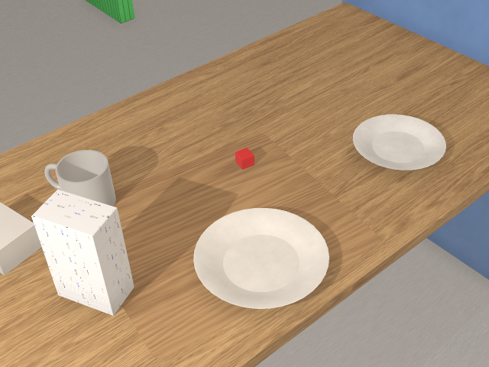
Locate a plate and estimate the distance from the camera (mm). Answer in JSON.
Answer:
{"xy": [261, 258], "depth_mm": 1043}

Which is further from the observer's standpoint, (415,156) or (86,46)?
(86,46)

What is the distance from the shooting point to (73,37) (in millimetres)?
2885

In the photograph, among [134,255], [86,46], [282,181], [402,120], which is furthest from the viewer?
[86,46]

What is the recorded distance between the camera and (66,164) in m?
1.134

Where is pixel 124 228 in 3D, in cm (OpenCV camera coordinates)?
(-20.7, 7.8, 110.8)

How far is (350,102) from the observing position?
137.8cm

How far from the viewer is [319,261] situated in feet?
3.339

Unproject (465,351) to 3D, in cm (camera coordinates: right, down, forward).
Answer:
(55.3, 41.9, 161.0)

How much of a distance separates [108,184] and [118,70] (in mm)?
1642

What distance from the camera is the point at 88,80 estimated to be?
2.611m

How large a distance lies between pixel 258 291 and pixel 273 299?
3.3 centimetres

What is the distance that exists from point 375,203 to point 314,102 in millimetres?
329

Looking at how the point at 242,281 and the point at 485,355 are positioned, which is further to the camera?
the point at 485,355

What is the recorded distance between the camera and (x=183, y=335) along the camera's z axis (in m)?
0.940

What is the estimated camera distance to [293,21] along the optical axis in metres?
2.942

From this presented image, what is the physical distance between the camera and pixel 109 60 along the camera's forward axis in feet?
8.957
